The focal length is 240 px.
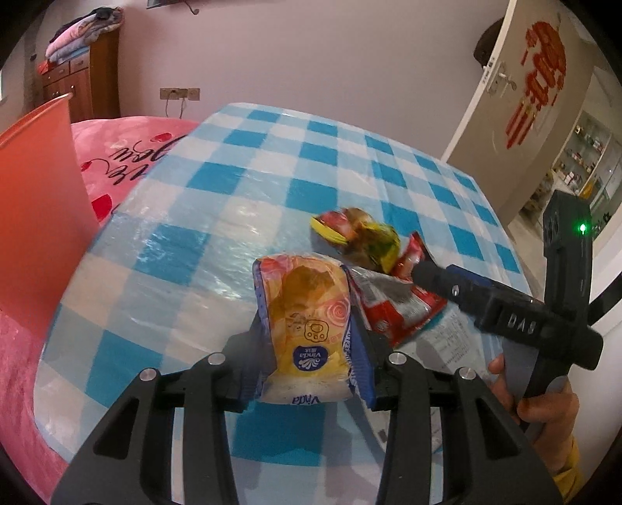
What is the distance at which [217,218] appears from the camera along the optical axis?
21.4 centimetres

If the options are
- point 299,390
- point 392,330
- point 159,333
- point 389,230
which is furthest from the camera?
point 389,230

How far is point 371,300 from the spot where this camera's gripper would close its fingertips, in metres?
0.060

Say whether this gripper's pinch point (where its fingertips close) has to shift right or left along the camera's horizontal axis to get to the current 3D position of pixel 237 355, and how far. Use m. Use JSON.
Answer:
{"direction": "left", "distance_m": 0.027}

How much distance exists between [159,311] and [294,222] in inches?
5.86

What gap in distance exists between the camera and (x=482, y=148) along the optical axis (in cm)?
91.0

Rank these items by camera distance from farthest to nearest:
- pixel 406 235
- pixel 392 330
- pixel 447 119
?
1. pixel 447 119
2. pixel 406 235
3. pixel 392 330

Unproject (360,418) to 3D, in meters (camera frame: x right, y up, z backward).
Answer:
(0.037, -0.114, -0.133)

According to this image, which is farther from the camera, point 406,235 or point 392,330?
point 406,235

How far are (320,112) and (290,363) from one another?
150.2 cm

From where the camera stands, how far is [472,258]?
0.889 feet

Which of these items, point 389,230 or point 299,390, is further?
point 389,230

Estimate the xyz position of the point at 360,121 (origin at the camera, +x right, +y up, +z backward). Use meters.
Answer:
(0.326, 0.820, -1.289)

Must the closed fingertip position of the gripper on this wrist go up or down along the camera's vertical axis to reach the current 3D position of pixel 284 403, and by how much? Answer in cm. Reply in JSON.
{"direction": "down", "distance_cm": 3.5}

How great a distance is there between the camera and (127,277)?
0.154 m

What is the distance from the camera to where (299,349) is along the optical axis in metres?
0.105

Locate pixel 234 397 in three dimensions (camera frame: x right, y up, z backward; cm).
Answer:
(-2.4, -4.7, -6.5)

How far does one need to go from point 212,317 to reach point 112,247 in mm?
122

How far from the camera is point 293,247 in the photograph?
0.213m

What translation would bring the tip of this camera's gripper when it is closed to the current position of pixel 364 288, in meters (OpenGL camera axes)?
(0.042, 0.009, -0.040)

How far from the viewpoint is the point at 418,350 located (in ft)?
0.508

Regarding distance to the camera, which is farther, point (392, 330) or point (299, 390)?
point (392, 330)

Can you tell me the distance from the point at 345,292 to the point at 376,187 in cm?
23.5

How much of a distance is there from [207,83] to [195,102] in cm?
17.3

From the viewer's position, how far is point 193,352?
13.8cm

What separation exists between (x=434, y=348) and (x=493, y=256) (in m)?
0.245

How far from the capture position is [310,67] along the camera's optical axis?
1.065m
